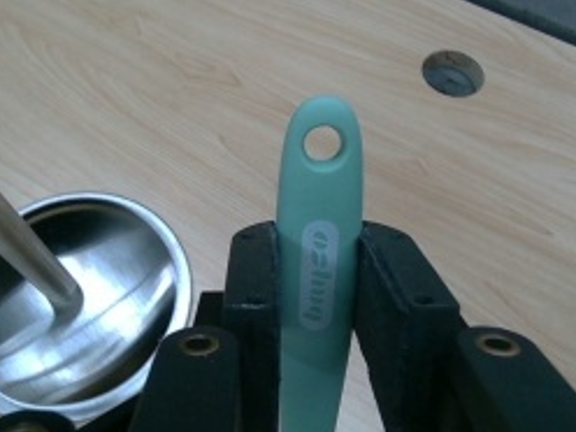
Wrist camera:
Could you estimate how far pixel (488,231) is from the camera? Use a full sentence.
From the viewpoint of this photo, pixel (488,231) is 342 millimetres away.
What's the z-distance of pixel (461,300) from the camera? Use a full sentence.
From the look of it, pixel (461,300) is 317 millimetres from the camera.
At which pixel can you see a handle, and how far away, in millimetres?
(319,245), 99 millimetres
